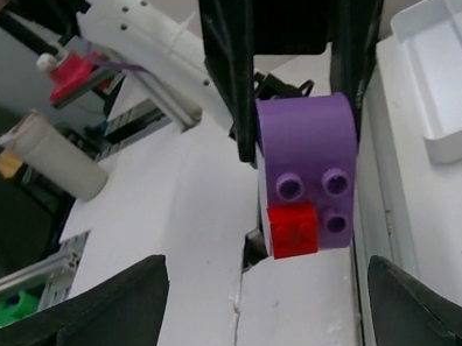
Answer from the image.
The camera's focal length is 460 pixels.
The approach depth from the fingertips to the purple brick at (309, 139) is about 35 mm.
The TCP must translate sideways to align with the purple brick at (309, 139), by 14 mm to the right.
